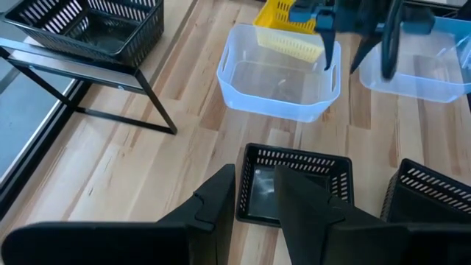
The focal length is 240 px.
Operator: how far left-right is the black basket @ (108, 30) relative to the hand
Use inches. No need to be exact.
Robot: left: 8 inches
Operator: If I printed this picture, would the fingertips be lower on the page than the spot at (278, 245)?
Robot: no
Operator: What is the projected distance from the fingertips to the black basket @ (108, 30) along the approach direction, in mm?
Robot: 266 millimeters
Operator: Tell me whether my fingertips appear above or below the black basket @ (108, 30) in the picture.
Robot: below
